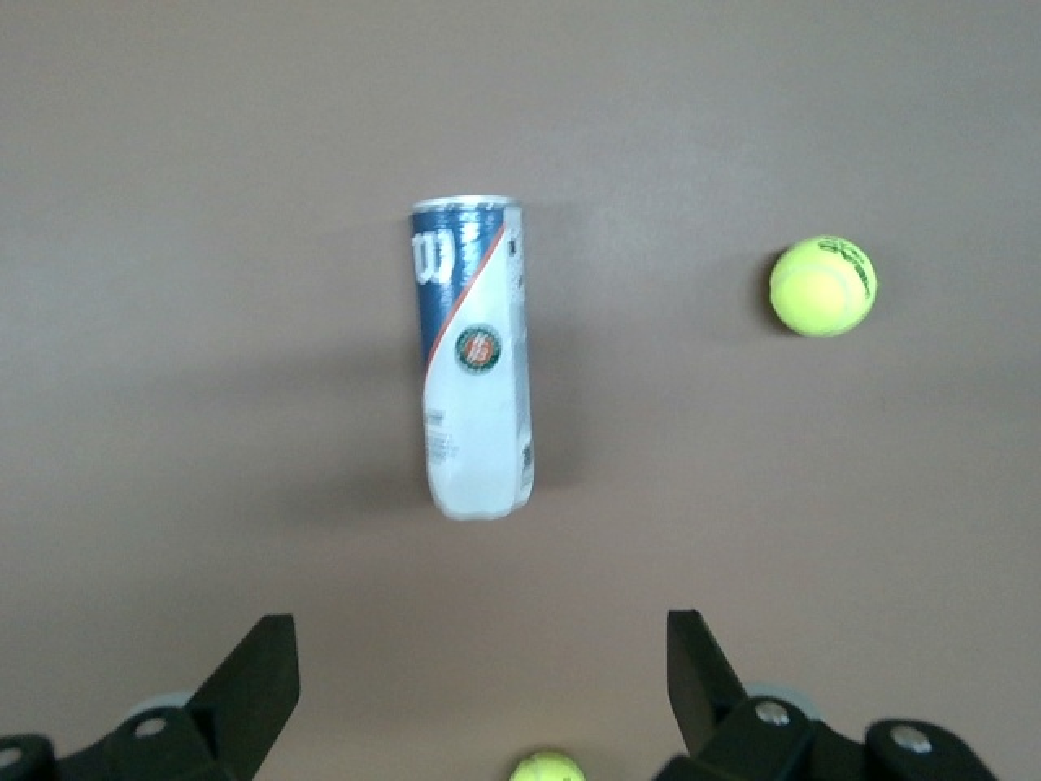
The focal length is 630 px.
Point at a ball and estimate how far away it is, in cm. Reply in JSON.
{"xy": [822, 280], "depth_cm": 41.0}
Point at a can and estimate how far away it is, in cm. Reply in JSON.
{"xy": [467, 236], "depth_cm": 39.1}
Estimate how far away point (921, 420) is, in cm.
48.1
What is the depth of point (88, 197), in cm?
45.5
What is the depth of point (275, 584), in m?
0.508
